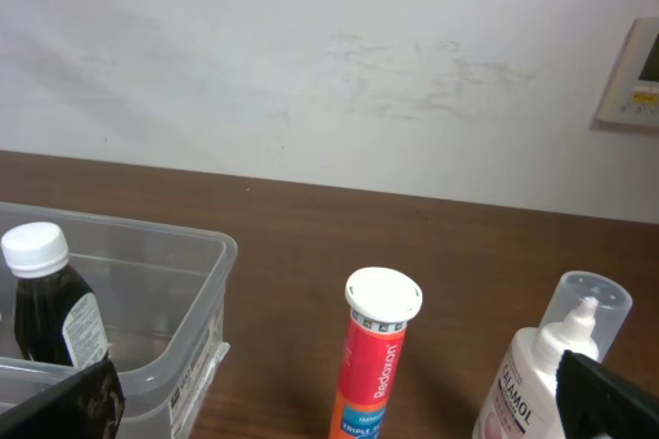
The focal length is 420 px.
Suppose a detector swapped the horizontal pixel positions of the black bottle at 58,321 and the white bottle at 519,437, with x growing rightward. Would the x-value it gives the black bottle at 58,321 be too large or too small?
too large
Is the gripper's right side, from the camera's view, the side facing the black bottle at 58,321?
no
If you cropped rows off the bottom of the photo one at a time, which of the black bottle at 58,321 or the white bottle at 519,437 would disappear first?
the white bottle
